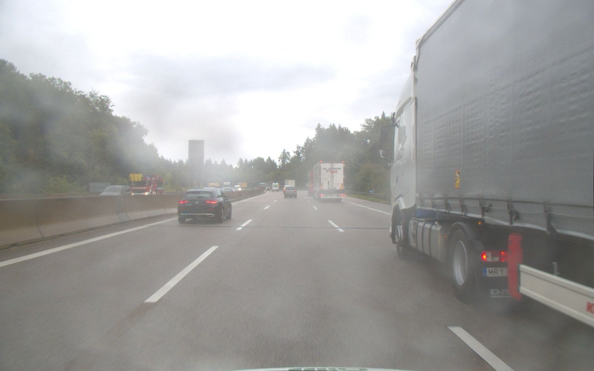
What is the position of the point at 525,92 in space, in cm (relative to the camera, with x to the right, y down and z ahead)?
(226, -87, 506)

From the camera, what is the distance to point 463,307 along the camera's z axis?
18.3 feet

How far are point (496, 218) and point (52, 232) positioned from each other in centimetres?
1155

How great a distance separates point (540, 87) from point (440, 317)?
2.62 meters

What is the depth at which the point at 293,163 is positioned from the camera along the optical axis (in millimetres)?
50518

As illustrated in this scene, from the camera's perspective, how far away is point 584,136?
398cm

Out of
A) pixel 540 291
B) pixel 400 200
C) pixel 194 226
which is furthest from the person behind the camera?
pixel 194 226

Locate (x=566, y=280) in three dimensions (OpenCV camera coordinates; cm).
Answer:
(276, 98, 522)

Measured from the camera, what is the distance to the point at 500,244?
219 inches

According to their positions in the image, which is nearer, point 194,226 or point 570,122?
point 570,122

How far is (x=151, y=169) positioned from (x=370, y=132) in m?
29.9

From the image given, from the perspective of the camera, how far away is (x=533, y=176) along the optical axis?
4.86m

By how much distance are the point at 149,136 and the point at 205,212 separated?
160ft

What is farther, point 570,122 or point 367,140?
point 367,140

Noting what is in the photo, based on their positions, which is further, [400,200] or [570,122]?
[400,200]

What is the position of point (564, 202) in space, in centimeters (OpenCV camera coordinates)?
(224, 16, 426)

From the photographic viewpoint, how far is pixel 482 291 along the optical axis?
533 cm

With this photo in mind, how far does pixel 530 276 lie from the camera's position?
5.37m

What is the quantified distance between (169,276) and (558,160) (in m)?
6.22

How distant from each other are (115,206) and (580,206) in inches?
650

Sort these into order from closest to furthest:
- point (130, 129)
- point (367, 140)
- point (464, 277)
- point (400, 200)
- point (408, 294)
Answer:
1. point (464, 277)
2. point (408, 294)
3. point (400, 200)
4. point (367, 140)
5. point (130, 129)

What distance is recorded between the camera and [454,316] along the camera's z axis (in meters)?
5.70

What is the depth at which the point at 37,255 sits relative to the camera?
10.8m
